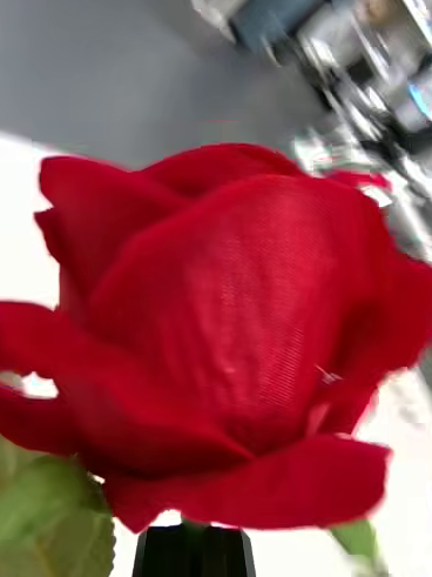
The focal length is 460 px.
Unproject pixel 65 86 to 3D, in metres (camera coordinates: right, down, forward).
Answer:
(-0.605, -0.810, 1.852)

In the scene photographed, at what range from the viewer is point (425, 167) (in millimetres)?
2165

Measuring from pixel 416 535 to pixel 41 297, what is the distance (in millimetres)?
833

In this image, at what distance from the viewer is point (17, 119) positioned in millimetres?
1553

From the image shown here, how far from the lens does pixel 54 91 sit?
5.847ft

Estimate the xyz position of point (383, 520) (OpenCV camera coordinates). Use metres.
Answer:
(0.291, 0.403, 0.787)

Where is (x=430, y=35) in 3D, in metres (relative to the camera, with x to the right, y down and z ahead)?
(2.530, -2.987, 5.643)

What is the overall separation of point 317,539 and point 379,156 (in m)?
1.973

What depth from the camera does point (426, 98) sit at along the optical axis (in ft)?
6.692

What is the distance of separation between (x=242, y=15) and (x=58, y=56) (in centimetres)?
252.6

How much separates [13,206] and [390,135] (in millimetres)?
2081

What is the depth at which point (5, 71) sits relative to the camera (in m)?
1.613

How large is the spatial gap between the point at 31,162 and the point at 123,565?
1.400 ft

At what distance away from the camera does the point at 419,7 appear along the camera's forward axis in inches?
226.40

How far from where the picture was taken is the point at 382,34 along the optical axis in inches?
237.93

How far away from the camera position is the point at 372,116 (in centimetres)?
223.3

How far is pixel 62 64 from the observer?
1.909 meters
